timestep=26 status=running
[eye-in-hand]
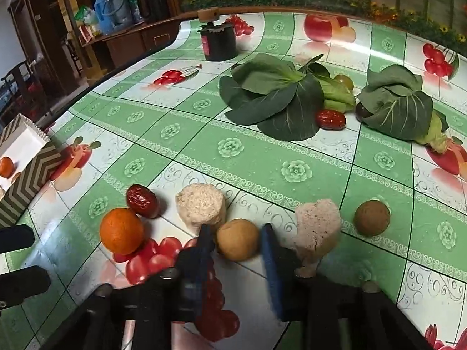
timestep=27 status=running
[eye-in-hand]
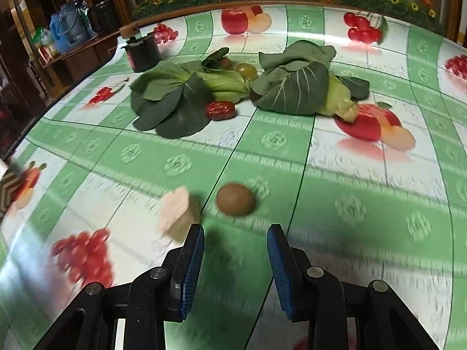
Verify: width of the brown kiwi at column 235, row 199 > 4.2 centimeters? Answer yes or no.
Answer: No
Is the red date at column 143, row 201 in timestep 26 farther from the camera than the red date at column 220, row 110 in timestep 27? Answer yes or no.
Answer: No
